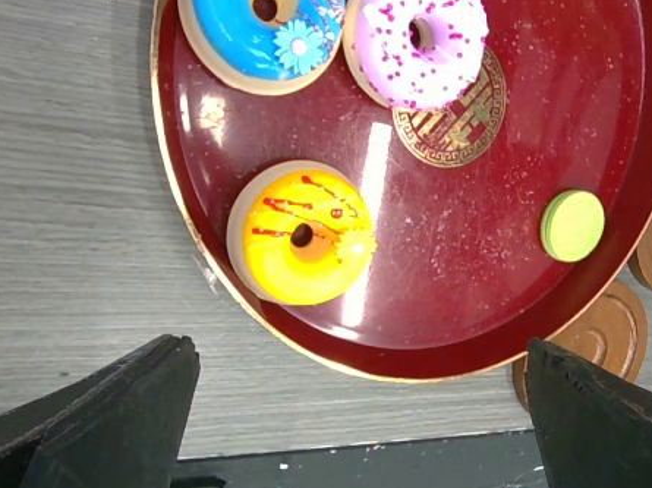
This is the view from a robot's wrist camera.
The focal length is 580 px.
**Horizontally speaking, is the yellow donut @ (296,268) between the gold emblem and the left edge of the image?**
yes

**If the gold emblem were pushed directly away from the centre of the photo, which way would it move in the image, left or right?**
right

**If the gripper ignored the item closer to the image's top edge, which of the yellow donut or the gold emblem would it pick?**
the yellow donut

